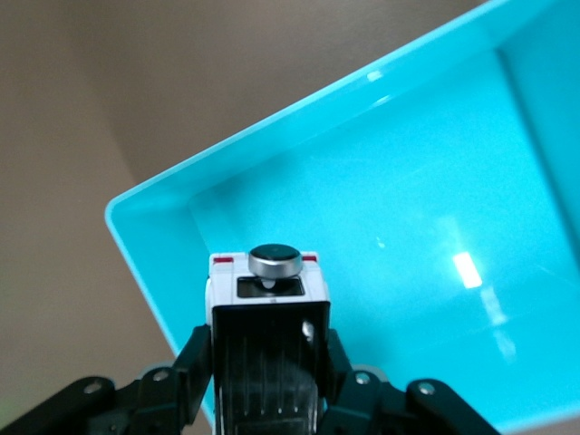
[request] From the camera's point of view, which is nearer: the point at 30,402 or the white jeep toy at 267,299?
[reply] white jeep toy at 267,299
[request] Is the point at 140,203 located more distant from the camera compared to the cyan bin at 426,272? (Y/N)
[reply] N
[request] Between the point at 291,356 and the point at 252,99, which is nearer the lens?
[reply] point at 291,356
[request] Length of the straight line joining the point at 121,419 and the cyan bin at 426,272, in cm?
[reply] 25.9
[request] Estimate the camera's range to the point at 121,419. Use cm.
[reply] 10.3
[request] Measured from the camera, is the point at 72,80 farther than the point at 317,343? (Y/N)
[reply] Y
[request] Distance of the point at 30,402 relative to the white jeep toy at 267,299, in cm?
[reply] 41.2
